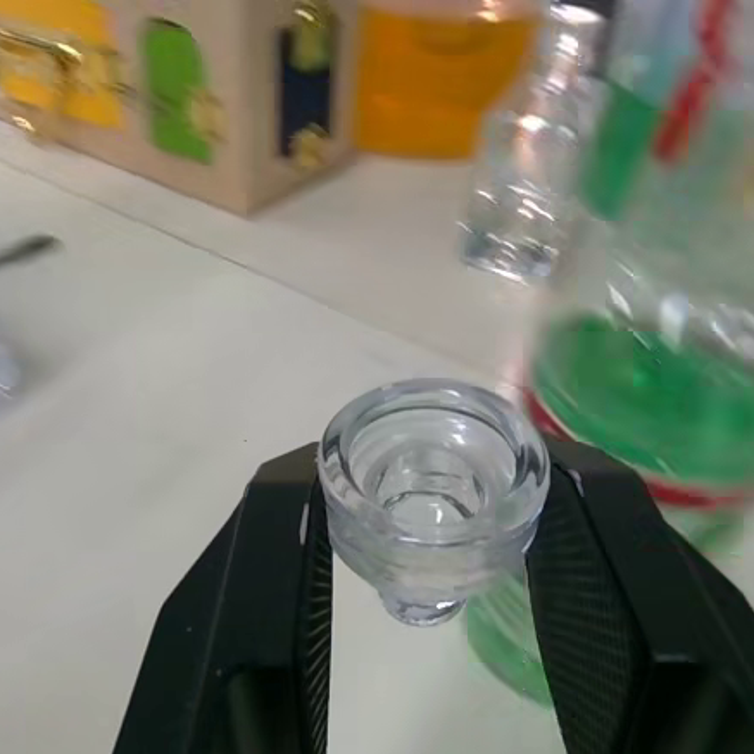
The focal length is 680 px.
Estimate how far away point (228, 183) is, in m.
0.40
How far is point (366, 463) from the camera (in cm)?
9.3
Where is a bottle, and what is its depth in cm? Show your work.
Position in the image: (516, 216)
Endpoints: (483, 128), (578, 149)
Apparent size = √((578 - 483)² + (149 - 128)²) = 97 px
Real size ≈ 5.0 cm
Depth = focal length × real size / apparent size = 680 × 5.0 / 97 = 35.1 cm
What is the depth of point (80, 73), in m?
0.42
